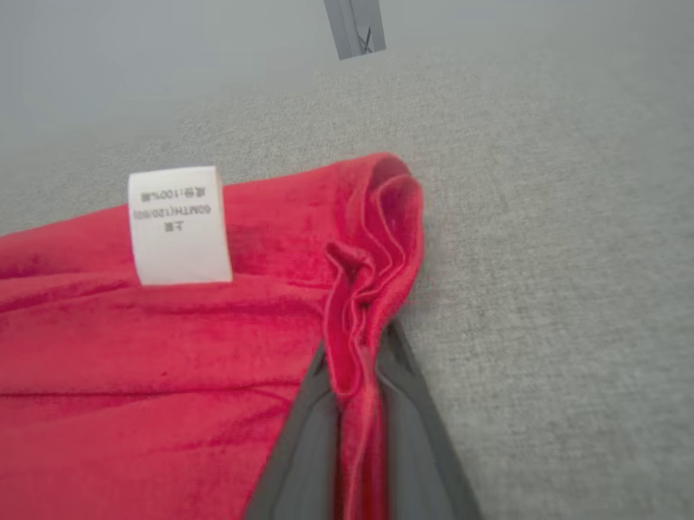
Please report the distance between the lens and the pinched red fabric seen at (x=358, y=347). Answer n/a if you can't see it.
around 0.080 m

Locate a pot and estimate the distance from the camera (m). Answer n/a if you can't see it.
n/a

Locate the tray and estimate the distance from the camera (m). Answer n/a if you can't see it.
n/a

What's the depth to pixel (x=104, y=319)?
around 0.111 m

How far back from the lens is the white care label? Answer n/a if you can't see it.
around 0.102 m

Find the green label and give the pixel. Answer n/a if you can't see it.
n/a

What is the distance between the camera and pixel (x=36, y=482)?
around 0.082 m

